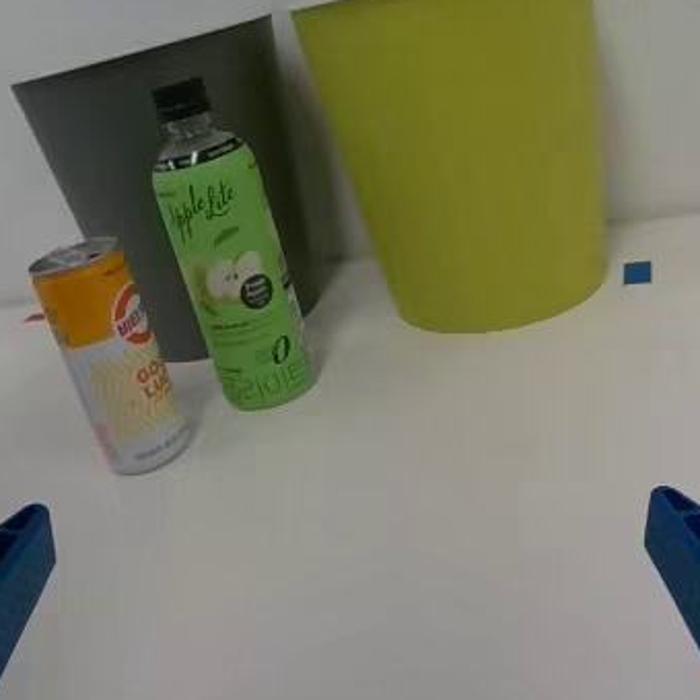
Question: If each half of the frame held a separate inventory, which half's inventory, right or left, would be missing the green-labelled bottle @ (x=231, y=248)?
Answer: Right.

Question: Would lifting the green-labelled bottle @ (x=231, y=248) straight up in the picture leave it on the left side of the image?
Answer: Yes.

